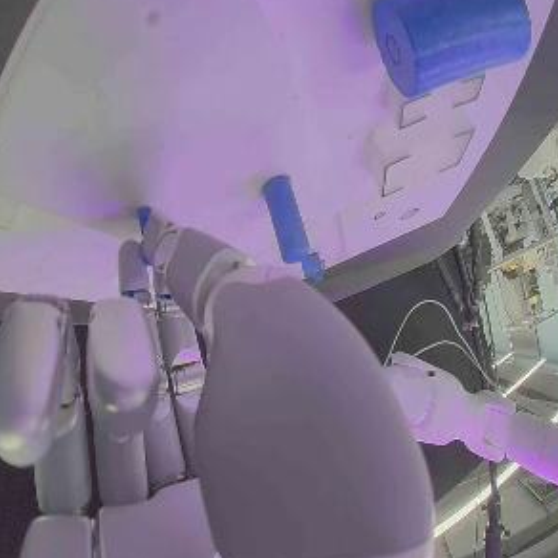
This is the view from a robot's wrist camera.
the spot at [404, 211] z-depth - 10.5 inches
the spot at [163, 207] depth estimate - 5.5 inches
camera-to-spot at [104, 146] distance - 3.5 inches
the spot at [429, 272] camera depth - 29.8 inches
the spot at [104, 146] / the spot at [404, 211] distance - 10.8 inches
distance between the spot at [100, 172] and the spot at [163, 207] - 1.7 inches
